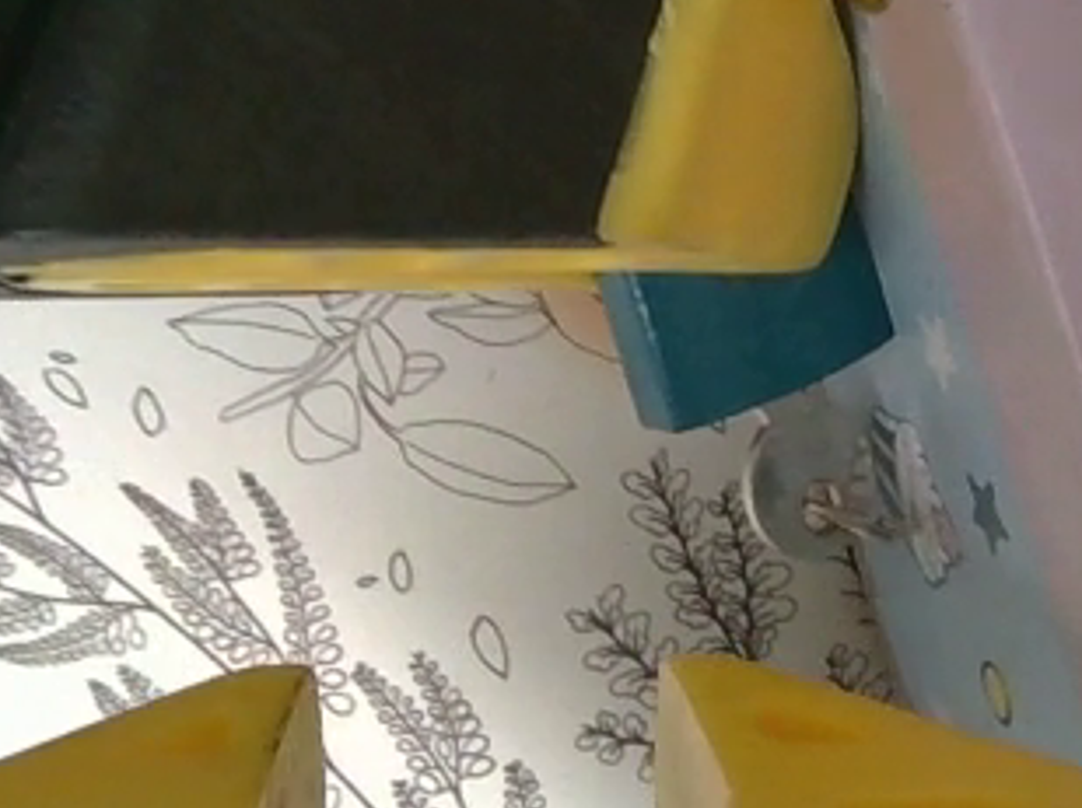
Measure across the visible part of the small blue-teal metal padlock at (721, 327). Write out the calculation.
Physical size ≈ 2.3 cm
Edges: (623, 365), (875, 270)
Size in the image = √((875 − 623)² + (365 − 270)²) = 269 px
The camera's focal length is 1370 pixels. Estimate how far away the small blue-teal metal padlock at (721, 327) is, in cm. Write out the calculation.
Depth = focal length × physical size ÷ size in the image = 1370 × 2.3 ÷ 269 = 11.7 cm
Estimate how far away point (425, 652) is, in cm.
15.5
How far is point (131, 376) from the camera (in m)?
0.160
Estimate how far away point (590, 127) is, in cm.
8.4
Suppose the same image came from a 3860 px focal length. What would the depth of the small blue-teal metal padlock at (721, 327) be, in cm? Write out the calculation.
Depth = focal length × physical size ÷ size in the image = 3860 × 2.3 ÷ 269 = 33.0 cm
